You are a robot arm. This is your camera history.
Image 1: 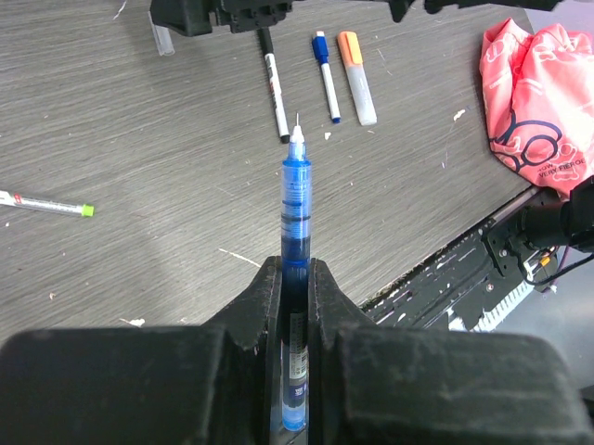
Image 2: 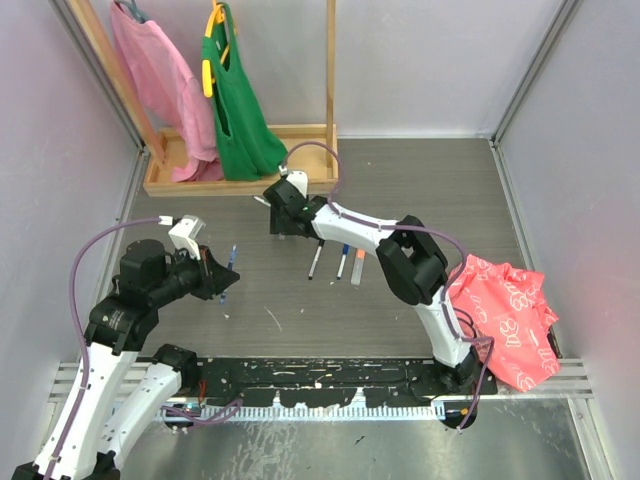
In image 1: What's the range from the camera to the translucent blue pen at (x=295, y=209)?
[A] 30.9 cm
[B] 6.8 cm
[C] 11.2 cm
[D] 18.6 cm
[C]
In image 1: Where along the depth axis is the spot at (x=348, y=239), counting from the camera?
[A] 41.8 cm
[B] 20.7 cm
[A]
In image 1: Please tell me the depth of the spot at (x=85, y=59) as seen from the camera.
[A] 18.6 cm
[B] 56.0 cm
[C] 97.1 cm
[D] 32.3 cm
[D]
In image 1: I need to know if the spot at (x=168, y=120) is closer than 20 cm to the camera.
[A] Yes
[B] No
[B]
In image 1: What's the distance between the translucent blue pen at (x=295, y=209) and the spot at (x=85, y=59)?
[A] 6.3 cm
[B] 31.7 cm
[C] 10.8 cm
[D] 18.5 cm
[B]
